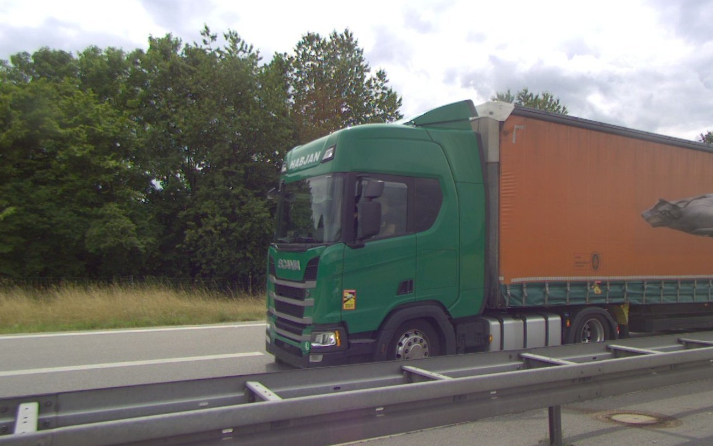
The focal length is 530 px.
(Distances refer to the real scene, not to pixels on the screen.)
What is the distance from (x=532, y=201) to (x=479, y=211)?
42.6 inches

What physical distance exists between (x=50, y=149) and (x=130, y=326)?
2296 centimetres

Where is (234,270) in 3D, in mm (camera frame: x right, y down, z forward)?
(-6769, 2559, 29095)

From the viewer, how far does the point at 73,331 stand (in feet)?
35.5

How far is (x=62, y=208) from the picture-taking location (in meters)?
25.2

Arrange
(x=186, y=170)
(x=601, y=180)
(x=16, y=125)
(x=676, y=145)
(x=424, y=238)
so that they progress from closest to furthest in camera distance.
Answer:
(x=424, y=238), (x=601, y=180), (x=676, y=145), (x=16, y=125), (x=186, y=170)

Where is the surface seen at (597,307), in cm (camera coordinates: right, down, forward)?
(428, 144, 940)

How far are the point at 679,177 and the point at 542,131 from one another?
154 inches

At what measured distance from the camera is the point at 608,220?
9408 millimetres

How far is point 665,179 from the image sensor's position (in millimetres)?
10306

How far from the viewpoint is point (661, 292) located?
1008 cm

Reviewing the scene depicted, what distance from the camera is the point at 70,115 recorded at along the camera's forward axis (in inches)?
1060

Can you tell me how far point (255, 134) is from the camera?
30.1 m

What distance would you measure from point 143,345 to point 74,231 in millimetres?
18253

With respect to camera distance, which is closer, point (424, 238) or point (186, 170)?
point (424, 238)

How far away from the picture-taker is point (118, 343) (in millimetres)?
9781

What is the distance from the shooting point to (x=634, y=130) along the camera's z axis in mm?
9855

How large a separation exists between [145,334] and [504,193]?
24.8ft

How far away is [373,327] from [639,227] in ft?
18.2

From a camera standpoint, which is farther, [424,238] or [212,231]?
[212,231]

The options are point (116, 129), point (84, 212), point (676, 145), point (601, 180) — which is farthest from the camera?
point (116, 129)

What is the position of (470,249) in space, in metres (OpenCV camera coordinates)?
(1.68, 0.38, 7.85)

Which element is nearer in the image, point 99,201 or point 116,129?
point 99,201
